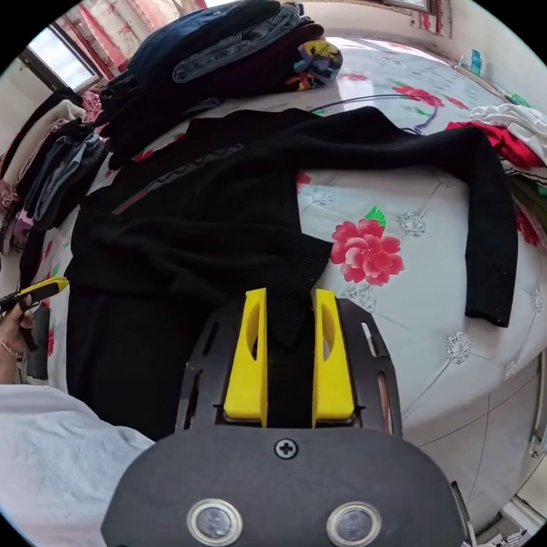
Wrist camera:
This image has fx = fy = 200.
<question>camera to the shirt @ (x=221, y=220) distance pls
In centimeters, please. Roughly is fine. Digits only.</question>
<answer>25</answer>
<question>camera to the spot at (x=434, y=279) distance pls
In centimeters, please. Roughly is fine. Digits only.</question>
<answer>17</answer>
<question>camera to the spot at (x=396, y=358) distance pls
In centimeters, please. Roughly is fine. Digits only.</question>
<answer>15</answer>
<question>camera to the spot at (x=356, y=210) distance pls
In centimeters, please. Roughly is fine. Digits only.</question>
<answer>22</answer>
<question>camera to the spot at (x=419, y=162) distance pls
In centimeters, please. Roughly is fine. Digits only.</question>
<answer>20</answer>
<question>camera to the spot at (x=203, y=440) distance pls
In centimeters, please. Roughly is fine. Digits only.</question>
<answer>4</answer>
